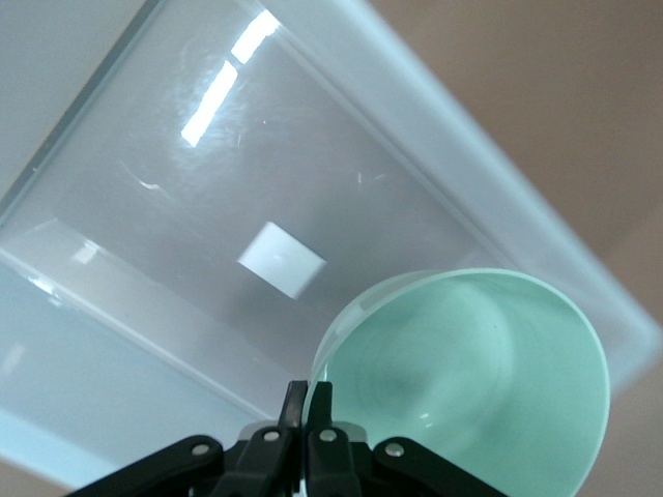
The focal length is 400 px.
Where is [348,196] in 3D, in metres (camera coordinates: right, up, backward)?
(0.009, 0.037, -0.262)

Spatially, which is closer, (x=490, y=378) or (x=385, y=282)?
(x=385, y=282)

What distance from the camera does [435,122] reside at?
0.830 ft

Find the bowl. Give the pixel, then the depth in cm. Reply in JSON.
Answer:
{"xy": [476, 373], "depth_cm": 21.2}

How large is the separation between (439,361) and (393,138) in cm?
13.8

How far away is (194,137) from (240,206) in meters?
0.05

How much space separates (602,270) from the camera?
1.005 feet

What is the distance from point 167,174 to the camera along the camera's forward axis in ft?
0.80

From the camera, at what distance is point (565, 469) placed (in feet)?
0.58

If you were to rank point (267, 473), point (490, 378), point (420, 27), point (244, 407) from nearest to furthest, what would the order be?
point (267, 473) < point (490, 378) < point (420, 27) < point (244, 407)

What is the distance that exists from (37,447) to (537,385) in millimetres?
248

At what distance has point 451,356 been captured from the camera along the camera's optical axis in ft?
0.69

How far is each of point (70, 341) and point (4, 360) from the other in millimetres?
35

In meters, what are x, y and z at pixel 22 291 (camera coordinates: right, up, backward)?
(-0.194, -0.024, -0.247)

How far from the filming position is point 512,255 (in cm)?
28.8

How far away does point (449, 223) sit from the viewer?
0.28 metres

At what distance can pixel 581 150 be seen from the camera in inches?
10.75

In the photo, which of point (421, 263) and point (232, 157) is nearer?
point (232, 157)
